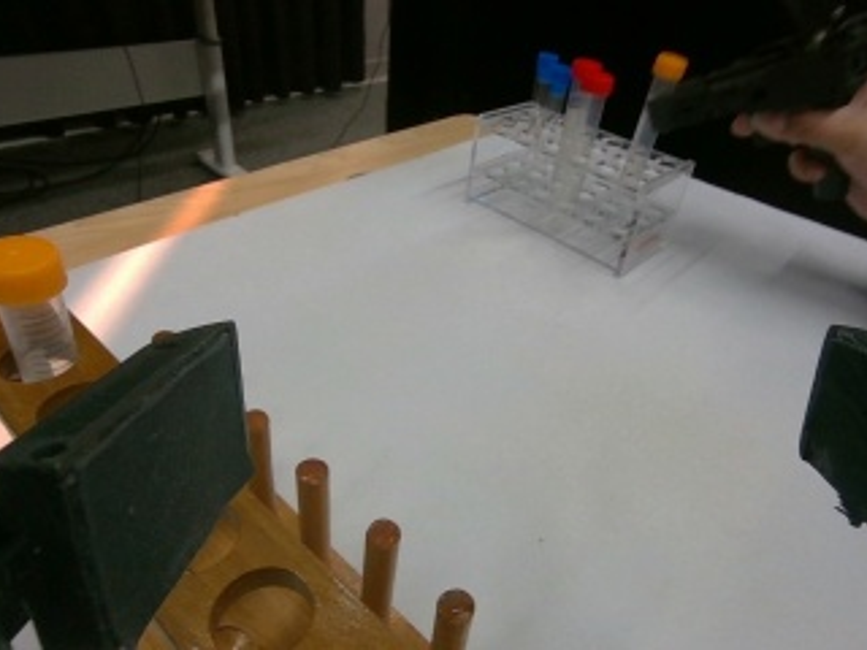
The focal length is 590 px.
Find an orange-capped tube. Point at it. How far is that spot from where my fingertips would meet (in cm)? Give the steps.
Where the fingertips would meet: pixel (519, 365), depth ≈ 11.4 cm
Orange-capped tube: pixel (14, 264), depth ≈ 16.1 cm
Ahead = object depth − fingertip depth = 16.1 − 11.4 = 4.7 cm
Right of the fingertips ≈ -13.5 cm
Down from the fingertips ≈ -2.5 cm
Straight-line distance = √(ahead² + right² + down²) = √(4.7² + (-13.5)² + (-2.5)²) = 14.5 cm
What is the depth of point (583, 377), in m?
0.345
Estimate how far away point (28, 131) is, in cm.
183.7
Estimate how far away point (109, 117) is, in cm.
198.6
